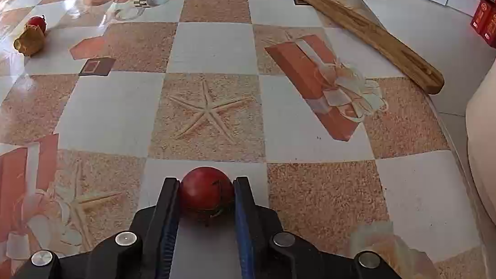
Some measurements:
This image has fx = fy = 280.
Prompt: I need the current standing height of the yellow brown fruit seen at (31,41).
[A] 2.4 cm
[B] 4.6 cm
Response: A

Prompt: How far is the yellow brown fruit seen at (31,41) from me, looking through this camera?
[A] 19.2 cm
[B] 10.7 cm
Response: A

